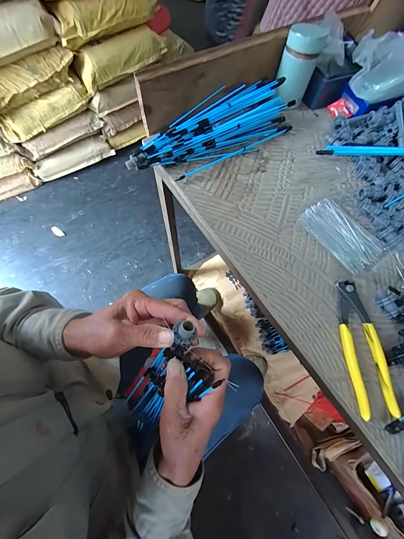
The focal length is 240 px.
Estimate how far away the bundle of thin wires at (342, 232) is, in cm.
38.1
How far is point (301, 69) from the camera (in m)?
0.422
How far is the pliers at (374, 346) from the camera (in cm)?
30.6
